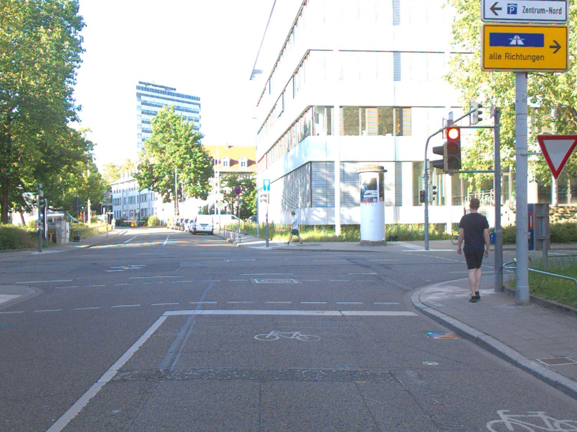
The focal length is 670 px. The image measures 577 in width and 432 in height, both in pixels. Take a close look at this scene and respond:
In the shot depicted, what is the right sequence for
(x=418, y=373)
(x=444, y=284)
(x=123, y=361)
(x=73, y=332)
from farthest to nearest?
(x=444, y=284), (x=73, y=332), (x=123, y=361), (x=418, y=373)

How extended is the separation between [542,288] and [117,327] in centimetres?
725

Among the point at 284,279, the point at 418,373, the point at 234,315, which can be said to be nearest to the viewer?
the point at 418,373

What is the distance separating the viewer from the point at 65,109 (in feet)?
117

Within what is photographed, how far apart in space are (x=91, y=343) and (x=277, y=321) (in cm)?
290

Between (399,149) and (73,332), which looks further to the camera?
(399,149)

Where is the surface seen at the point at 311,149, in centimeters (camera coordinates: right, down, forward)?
(158, -446, 4701)

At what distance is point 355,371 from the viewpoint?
278 inches

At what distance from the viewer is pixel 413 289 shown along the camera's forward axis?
15.0 meters

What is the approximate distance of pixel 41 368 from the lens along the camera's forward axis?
7.33 metres

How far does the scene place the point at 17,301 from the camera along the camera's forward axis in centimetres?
1408

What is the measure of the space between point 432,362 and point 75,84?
105 feet

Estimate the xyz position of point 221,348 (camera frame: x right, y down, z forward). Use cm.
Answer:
(-82, 154, 817)

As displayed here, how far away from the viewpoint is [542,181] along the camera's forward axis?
4068 centimetres

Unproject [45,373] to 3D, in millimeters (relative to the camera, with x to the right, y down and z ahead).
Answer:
(-2569, 1594, 7084)

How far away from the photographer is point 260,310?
11.5 metres

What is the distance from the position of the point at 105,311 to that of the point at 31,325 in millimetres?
1421

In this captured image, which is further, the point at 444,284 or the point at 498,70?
the point at 444,284

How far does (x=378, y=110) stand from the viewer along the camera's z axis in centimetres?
4876

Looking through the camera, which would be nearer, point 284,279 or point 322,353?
point 322,353

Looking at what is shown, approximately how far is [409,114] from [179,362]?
42.8 metres

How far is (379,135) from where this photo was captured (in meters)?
53.3

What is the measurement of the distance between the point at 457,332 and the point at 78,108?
39.1m
